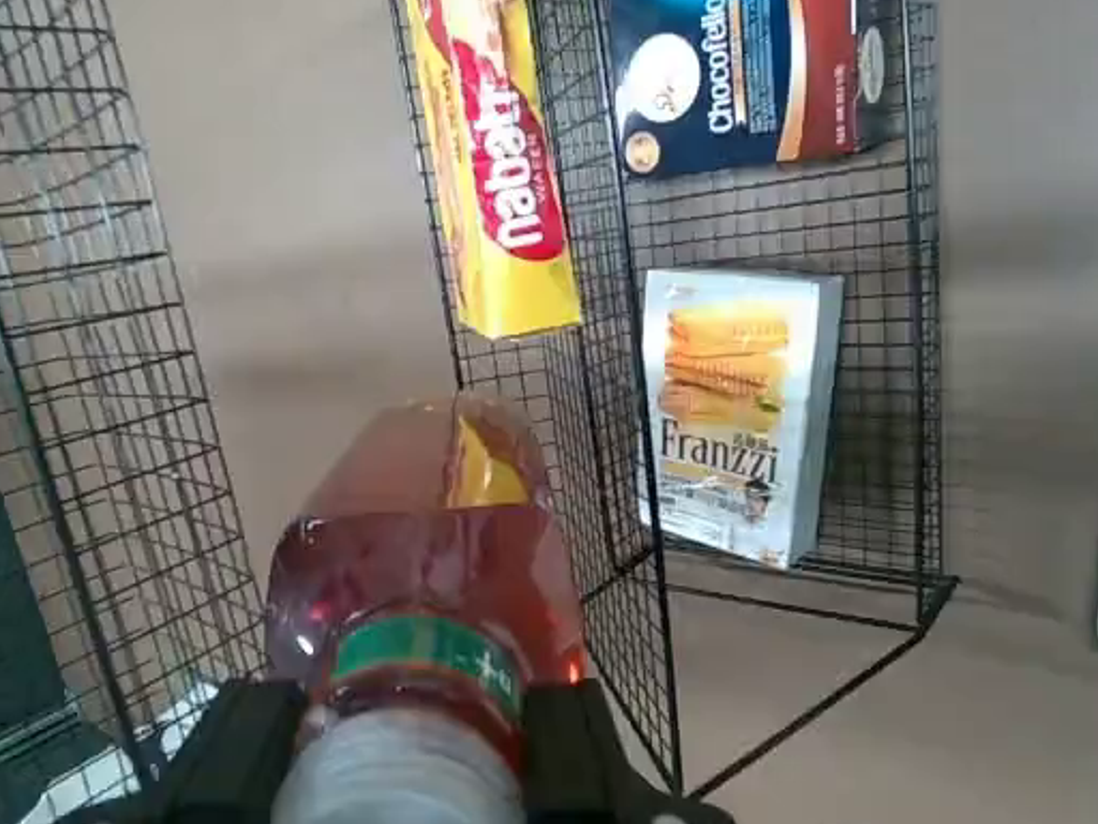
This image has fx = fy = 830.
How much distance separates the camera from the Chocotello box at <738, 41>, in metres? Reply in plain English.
In camera coordinates, the Chocotello box at <738, 41> has a depth of 0.380 m.
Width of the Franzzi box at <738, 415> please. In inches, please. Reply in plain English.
From the image, the width of the Franzzi box at <738, 415> is estimated at 3.8 in.
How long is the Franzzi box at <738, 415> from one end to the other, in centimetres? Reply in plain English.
The overall length of the Franzzi box at <738, 415> works out to 15.9 cm.
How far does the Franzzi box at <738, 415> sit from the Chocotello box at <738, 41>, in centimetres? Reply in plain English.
Straight-line distance, the Chocotello box at <738, 41> to the Franzzi box at <738, 415>: 18.5 cm.
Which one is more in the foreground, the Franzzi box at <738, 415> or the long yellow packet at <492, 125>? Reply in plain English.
The Franzzi box at <738, 415> and the long yellow packet at <492, 125> differ in depth, and the closer of them is the long yellow packet.
